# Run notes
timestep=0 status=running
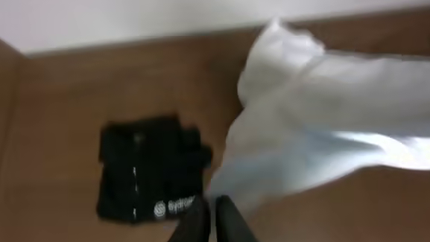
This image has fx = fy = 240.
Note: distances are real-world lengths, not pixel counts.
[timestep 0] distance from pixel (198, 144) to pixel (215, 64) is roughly 21 cm
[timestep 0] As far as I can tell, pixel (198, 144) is 53 cm from the camera.
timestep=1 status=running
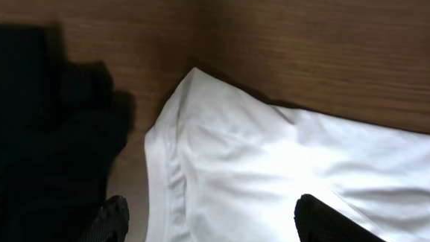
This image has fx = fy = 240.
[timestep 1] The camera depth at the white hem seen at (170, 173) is 23 cm.
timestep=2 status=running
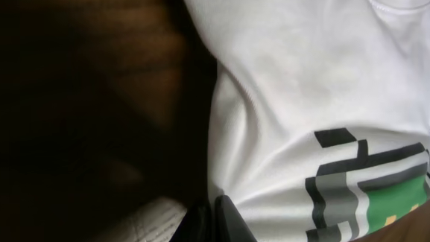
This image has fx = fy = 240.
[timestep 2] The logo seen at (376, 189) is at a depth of 18 cm.
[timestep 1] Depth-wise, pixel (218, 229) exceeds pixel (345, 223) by 16 cm.
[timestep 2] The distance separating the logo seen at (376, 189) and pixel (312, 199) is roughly 7 cm.
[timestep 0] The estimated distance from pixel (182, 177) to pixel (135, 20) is 39 cm.
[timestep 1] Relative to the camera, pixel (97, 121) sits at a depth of 20 cm.
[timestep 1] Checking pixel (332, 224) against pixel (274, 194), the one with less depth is pixel (332, 224).
